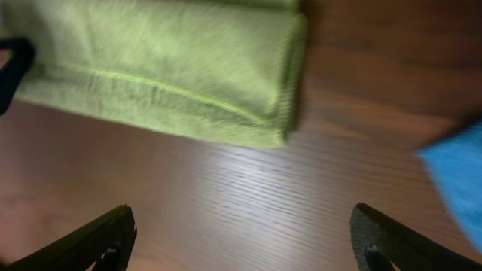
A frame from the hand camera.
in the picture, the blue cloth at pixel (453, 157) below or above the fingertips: Above.
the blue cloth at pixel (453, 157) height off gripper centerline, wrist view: 0.007 m up.
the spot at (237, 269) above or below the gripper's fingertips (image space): Below.
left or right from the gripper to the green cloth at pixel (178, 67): Left.
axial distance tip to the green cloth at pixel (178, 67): 0.105 m.
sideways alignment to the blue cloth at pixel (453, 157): 0.112 m right.
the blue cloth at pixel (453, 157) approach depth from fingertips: 0.040 m.
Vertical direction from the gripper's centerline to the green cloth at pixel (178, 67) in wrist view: Up.
